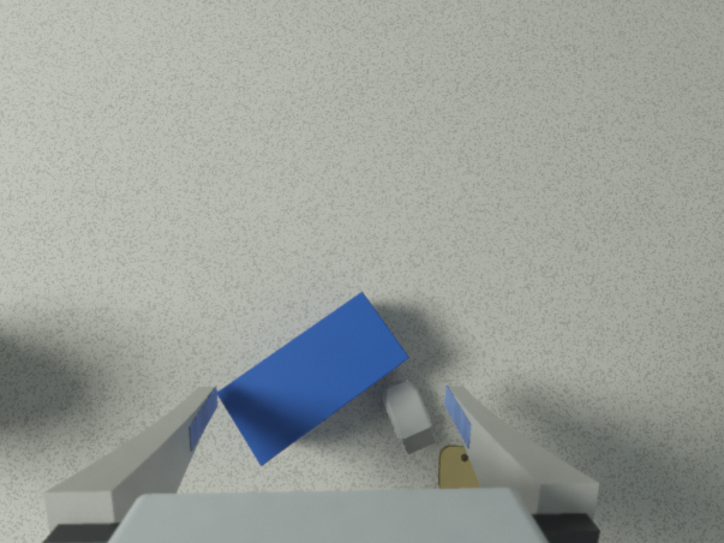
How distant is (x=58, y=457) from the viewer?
0.191 metres

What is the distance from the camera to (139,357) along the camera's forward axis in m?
0.203

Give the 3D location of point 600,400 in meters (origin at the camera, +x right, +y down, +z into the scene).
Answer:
(0.130, 0.071, 0.209)

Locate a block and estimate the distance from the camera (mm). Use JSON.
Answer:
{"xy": [311, 377], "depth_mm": 166}

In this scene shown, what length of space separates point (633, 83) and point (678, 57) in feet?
0.128

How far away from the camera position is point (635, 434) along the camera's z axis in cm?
20.6

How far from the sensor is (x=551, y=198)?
0.231 metres

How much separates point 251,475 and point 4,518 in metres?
0.124

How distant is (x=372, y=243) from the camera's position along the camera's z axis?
22.1 cm

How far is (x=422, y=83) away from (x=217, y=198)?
0.482ft

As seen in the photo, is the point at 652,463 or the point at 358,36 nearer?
the point at 652,463

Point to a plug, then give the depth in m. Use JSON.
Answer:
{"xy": [408, 416], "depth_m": 0.189}

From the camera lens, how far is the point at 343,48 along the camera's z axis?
0.246 metres

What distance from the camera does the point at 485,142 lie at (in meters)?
0.237

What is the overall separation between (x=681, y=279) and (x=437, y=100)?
0.588ft

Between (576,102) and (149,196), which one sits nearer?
(149,196)

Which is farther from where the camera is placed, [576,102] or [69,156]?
[576,102]

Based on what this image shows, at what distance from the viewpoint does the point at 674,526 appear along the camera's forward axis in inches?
7.80

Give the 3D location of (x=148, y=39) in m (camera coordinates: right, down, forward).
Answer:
(-0.137, -0.149, 0.241)
